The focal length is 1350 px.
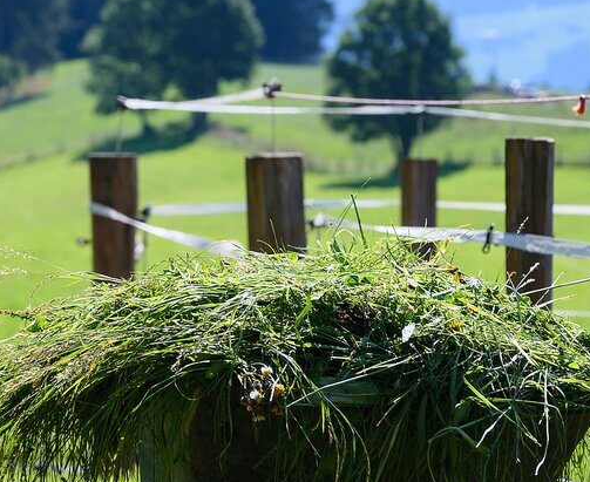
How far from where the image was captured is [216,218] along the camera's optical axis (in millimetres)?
42306

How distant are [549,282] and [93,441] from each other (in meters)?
2.57

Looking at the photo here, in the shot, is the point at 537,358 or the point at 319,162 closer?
the point at 537,358

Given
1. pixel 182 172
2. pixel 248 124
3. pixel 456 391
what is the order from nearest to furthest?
pixel 456 391
pixel 182 172
pixel 248 124

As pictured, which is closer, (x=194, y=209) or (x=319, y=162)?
(x=194, y=209)

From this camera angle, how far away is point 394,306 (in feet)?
9.66

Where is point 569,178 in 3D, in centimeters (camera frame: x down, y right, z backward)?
(-223, 977, -4739)

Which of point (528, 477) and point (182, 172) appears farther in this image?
point (182, 172)

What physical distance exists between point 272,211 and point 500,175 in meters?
44.3

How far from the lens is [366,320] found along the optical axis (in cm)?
295

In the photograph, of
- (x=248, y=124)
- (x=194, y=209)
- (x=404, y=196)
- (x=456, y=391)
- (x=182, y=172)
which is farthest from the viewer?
(x=248, y=124)

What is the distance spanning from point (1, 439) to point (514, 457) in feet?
3.90

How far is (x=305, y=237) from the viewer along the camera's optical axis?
16.7 feet

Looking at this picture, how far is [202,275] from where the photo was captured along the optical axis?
3.25 metres

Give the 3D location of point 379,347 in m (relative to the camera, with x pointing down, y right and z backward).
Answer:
(0.23, 0.18, -2.84)

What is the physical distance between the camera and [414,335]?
283 cm

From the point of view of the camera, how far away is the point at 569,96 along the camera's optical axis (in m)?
5.33

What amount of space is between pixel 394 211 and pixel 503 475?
137 ft

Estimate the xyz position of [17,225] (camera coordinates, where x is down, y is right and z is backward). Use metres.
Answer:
(-0.46, -8.63, -43.27)

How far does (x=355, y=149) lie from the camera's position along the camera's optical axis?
225 feet

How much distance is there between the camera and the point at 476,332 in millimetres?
2869

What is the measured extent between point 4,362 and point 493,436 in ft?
3.99

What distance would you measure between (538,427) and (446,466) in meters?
0.22
